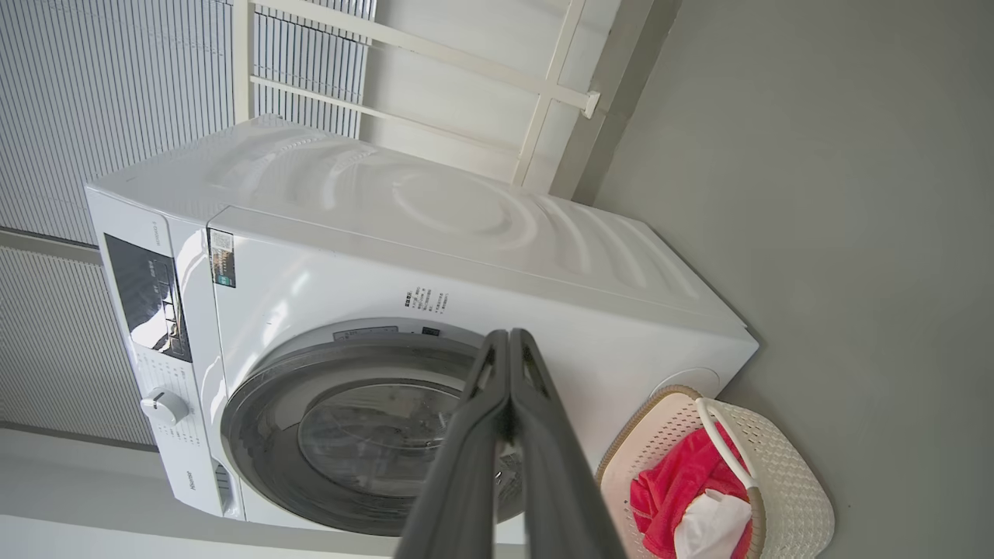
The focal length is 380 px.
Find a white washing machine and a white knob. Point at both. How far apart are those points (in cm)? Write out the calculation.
White washing machine: at (322, 262), depth ≈ 41.3 cm
White knob: at (164, 406), depth ≈ 49.9 cm
Gap in the image plane ≈ 31.4 cm
Depth gap = 49.9 − 41.3 = 8.6 cm
Straight-line distance = √(gap in the image plane² + depth gap²) = √(31.4² + 8.6²) = 32.6 cm
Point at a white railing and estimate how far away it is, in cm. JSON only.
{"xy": [543, 86], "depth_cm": 116.5}
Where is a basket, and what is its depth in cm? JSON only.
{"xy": [792, 507], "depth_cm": 36.8}
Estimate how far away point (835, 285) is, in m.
0.451
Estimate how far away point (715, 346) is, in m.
0.513
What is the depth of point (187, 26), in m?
0.972
